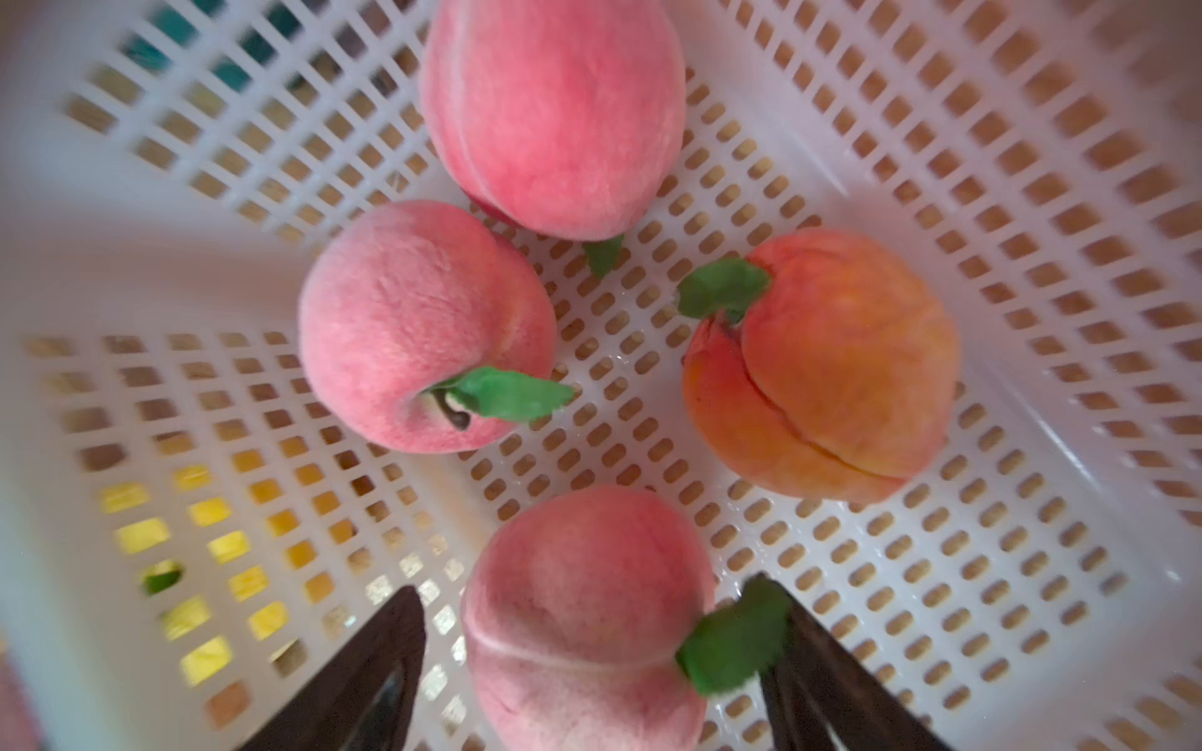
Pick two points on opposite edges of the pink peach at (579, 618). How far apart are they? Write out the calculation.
Actual size ≈ 5.5 cm
Opposite edges: (461, 618), (700, 618)
Size in the image = 700 - 461 = 239 px
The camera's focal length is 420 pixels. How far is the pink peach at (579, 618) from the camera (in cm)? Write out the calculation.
Depth = focal length * actual size / size in the image = 420 * 5.5 / 239 = 9.7 cm
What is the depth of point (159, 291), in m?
0.130
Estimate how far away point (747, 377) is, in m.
0.109
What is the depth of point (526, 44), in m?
0.100
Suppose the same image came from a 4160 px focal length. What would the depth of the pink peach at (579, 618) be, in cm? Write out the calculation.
Depth = focal length * actual size / size in the image = 4160 * 5.5 / 239 = 95.7 cm
